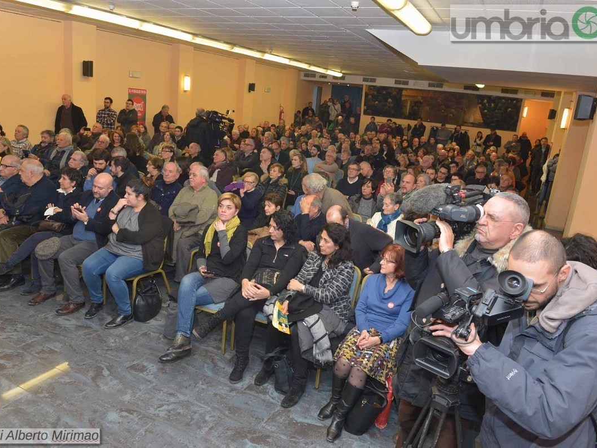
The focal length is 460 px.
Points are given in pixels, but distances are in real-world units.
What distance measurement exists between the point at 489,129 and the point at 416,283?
16979 millimetres

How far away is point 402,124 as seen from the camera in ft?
62.4

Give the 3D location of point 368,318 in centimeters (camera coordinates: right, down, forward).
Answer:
(49, 67, 325)

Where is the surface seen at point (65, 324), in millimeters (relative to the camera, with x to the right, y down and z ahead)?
(-2090, 899, 4081)

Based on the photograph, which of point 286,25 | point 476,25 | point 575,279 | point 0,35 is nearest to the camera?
point 575,279

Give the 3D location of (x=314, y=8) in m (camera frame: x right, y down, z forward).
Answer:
(0.20, -2.71, 5.75)

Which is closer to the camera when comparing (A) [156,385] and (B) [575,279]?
(B) [575,279]

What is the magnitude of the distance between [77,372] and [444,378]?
276 centimetres

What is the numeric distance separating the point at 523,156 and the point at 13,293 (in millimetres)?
14150

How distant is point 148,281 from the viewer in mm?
4370

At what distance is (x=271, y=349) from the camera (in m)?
3.59

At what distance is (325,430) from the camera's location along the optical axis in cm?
306

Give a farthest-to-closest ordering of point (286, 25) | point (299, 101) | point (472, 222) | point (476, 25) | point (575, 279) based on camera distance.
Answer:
point (299, 101), point (286, 25), point (476, 25), point (472, 222), point (575, 279)

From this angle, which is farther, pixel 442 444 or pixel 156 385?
pixel 156 385

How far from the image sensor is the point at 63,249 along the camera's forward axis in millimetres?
4477

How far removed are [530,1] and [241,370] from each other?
416cm

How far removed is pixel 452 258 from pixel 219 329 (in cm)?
285

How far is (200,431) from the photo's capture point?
293cm

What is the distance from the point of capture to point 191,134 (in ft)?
30.2

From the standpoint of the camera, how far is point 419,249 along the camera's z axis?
2.10 metres

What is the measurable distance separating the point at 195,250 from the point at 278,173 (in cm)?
189

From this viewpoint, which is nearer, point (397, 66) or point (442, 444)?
point (442, 444)

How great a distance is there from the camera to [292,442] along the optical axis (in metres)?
2.92
